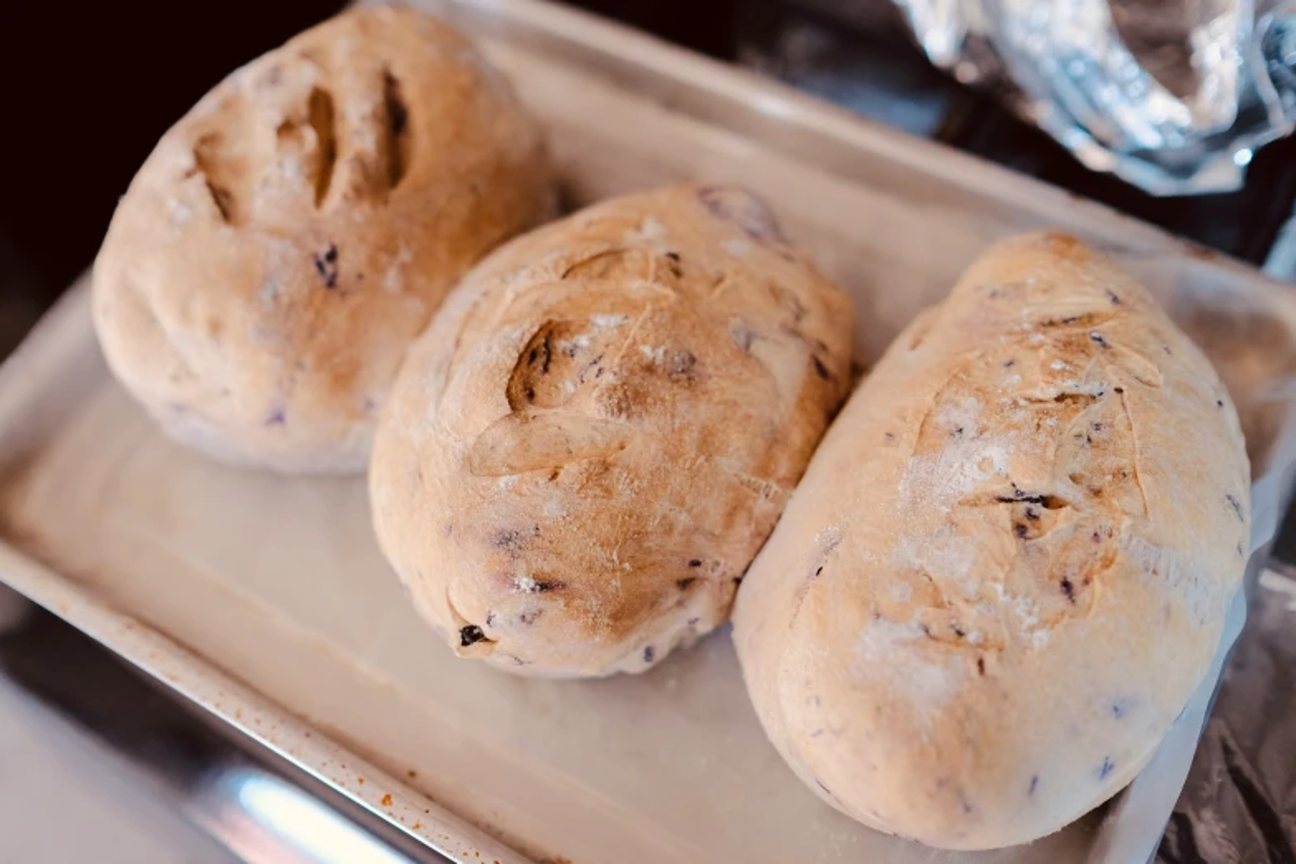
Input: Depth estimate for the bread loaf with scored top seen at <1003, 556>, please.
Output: 49.2 cm
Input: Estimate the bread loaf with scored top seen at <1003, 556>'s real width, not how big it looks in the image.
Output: 14.7 cm
